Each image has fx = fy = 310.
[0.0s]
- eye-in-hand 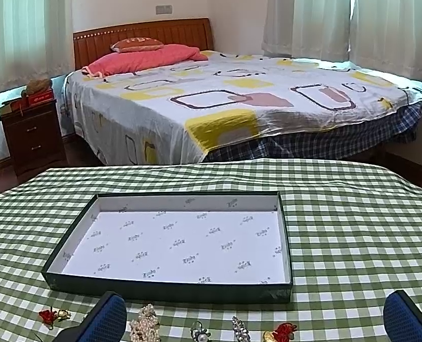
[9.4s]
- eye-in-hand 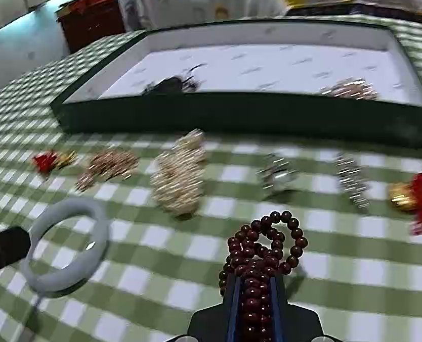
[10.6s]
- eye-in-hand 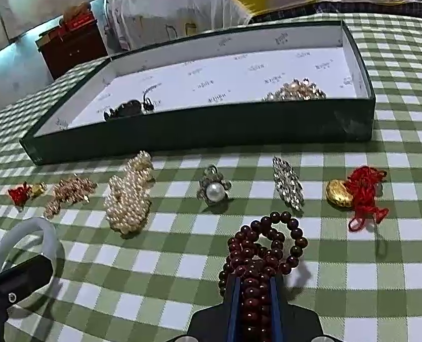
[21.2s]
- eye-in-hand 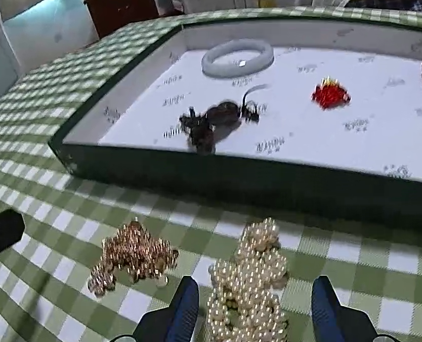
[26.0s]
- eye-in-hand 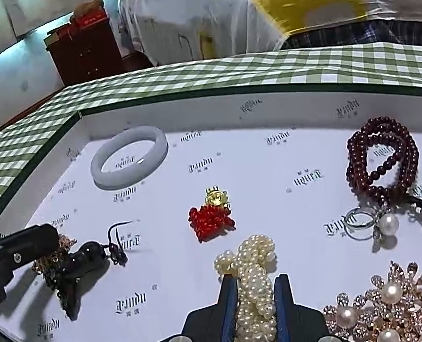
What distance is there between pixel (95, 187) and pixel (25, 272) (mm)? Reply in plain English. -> The direct distance between pixel (95, 187) and pixel (25, 272) works out to 89 millimeters.
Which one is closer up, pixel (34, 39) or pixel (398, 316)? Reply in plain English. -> Comparing how far pixel (34, 39) and pixel (398, 316) are from the camera, the nearer is pixel (398, 316).
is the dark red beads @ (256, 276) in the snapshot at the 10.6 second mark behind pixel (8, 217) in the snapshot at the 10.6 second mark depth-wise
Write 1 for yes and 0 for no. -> 0
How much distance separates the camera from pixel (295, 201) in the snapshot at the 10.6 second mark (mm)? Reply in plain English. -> Pixel (295, 201) in the snapshot at the 10.6 second mark sits 169 millimeters from the camera.
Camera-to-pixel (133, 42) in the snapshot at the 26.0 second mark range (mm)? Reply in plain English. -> The camera sees pixel (133, 42) in the snapshot at the 26.0 second mark at a depth of 1843 millimeters.
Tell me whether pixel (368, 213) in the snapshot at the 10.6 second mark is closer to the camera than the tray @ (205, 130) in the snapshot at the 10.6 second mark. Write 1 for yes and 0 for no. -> 1
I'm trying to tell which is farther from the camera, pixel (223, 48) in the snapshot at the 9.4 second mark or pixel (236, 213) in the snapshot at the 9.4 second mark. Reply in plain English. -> Between pixel (223, 48) in the snapshot at the 9.4 second mark and pixel (236, 213) in the snapshot at the 9.4 second mark, the object deeper in the scene is pixel (223, 48) in the snapshot at the 9.4 second mark.
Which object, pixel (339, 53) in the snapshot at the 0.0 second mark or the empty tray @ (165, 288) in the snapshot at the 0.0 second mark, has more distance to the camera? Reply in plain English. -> Out of pixel (339, 53) in the snapshot at the 0.0 second mark and the empty tray @ (165, 288) in the snapshot at the 0.0 second mark, the one further from the camera is pixel (339, 53) in the snapshot at the 0.0 second mark.
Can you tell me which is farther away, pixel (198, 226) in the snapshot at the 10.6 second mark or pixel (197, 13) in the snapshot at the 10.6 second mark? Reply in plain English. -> Of pixel (198, 226) in the snapshot at the 10.6 second mark and pixel (197, 13) in the snapshot at the 10.6 second mark, the more remote from the camera is pixel (197, 13) in the snapshot at the 10.6 second mark.
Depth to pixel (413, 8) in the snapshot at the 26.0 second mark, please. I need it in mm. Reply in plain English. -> Looking through the camera, pixel (413, 8) in the snapshot at the 26.0 second mark is about 503 millimeters away.
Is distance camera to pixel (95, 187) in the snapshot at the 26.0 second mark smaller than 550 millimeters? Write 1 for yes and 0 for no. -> 1
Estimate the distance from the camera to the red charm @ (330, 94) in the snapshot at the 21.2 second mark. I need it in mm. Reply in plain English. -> The red charm @ (330, 94) in the snapshot at the 21.2 second mark sits 206 millimeters from the camera.
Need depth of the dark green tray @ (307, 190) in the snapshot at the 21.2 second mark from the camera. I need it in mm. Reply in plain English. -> From the look of it, the dark green tray @ (307, 190) in the snapshot at the 21.2 second mark is 136 millimeters from the camera.
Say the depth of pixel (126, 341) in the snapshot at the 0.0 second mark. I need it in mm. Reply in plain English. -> Pixel (126, 341) in the snapshot at the 0.0 second mark has a depth from the camera of 303 millimeters.
